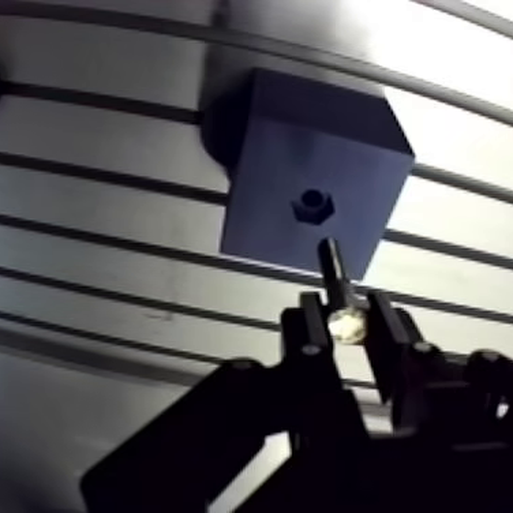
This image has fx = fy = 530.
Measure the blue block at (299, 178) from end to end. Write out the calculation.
Physical size ≈ 9.7 cm
Edge pixels: (281, 265), (319, 82)
Size in pixels = √((319 - 281)² + (265 - 82)²) = 187 px
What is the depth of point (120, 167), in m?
0.31
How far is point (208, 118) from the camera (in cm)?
27.6
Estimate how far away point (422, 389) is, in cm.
11.5
